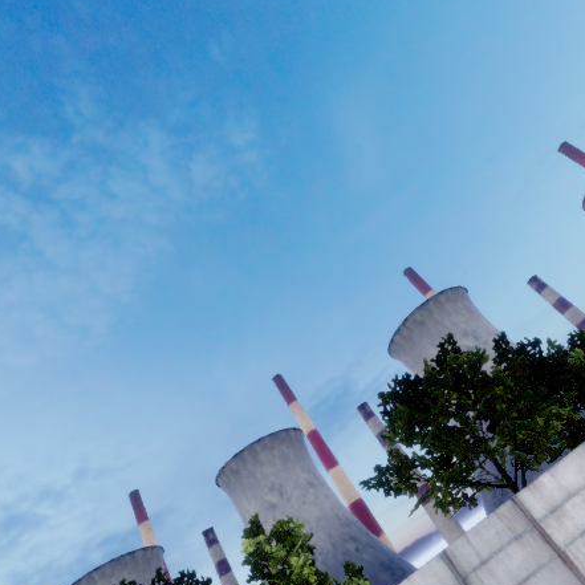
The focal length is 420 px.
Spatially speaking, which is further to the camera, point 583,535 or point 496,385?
point 496,385

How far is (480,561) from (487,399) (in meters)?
5.57

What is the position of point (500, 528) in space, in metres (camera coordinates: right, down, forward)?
(6.55, 7.43, 12.09)

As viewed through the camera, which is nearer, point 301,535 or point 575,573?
point 575,573

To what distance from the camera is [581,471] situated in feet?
38.6

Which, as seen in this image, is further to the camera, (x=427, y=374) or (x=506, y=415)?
(x=427, y=374)

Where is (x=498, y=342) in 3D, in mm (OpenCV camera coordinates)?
(9819, 2474, 19087)

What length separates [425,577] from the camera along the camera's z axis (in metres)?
12.3

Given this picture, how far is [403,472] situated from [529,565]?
19.3 feet

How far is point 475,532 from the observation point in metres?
12.4

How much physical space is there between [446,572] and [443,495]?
370 cm

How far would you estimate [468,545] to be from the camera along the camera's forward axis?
40.3 ft

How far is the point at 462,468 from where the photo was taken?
17607 mm

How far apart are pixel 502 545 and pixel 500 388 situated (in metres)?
5.38

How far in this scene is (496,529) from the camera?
12.1 m

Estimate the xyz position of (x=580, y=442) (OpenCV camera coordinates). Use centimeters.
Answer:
(1263, 660, 1687)

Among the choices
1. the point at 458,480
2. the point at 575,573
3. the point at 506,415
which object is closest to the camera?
the point at 575,573

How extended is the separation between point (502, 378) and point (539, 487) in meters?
3.87

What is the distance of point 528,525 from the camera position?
1179 centimetres

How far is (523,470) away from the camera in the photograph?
1568 centimetres

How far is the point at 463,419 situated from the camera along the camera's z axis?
1572 centimetres

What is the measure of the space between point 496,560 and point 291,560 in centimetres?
820

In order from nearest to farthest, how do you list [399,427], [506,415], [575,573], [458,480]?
1. [575,573]
2. [506,415]
3. [458,480]
4. [399,427]
